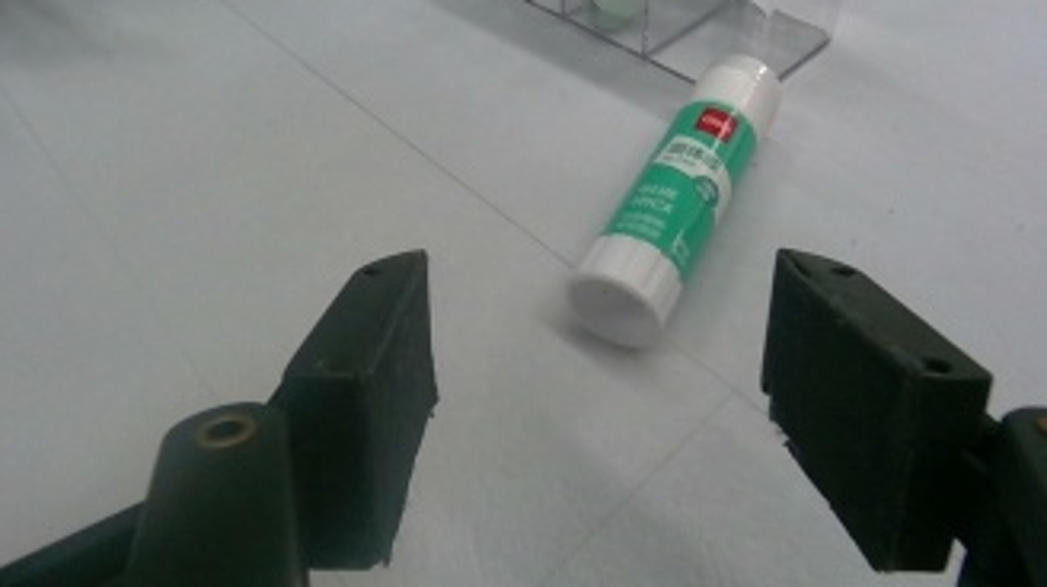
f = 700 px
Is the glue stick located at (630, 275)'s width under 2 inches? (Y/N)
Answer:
Y
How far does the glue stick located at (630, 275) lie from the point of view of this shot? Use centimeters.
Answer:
Depth: 15.7 centimeters.
